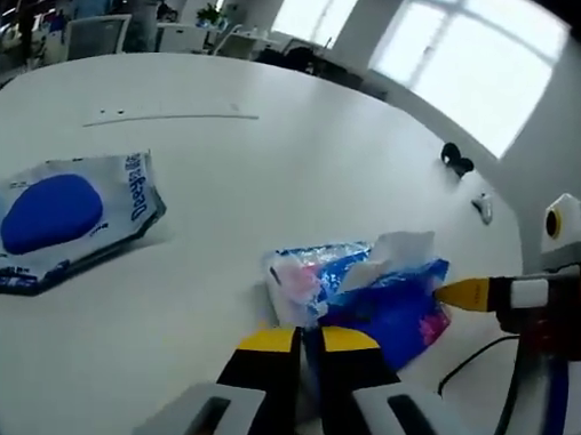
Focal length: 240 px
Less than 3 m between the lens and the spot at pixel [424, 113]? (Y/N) Y
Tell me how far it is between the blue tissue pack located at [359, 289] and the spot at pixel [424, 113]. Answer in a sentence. The Euclidean distance from the blue tissue pack located at [359, 289] to the spot at pixel [424, 113] measures 2.497 m.
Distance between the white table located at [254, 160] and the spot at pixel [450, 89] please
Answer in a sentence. As the crow flies, the white table located at [254, 160] to the spot at pixel [450, 89] is 2.431 m.
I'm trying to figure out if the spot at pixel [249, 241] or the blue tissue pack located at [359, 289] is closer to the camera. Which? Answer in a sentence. Between the spot at pixel [249, 241] and the blue tissue pack located at [359, 289], the one closer to the camera is the blue tissue pack located at [359, 289].
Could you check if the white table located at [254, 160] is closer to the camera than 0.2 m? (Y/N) N
